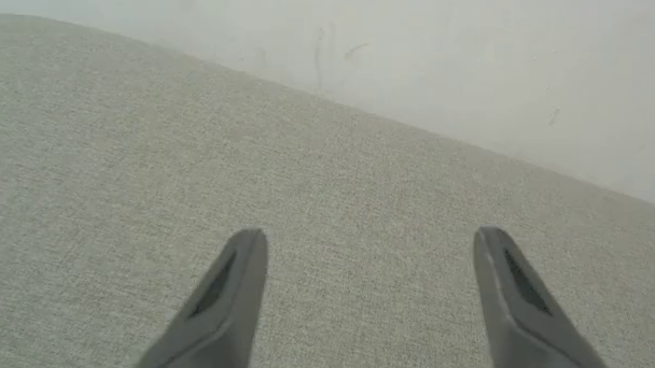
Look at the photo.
> Which is nearer in depth, the point at 92,0 or the point at 623,65?
[A] the point at 92,0 [B] the point at 623,65
B
> Which is nearer to the camera, would you say: the point at 579,260 or the point at 75,38?
[A] the point at 75,38 [B] the point at 579,260
B
> Find the depth of the point at 87,193.
[A] 15 centimeters [B] 29 centimeters
B
> Give me the depth of the point at 239,139.
[A] 61 centimeters [B] 36 centimeters
B
> Distance, the point at 75,38 to the point at 623,65?
[A] 26 centimeters [B] 51 centimeters
B
> how far apart the point at 51,72 and the point at 92,0
[A] 178 centimeters [B] 49 centimeters [C] 26 centimeters [D] 94 centimeters
C
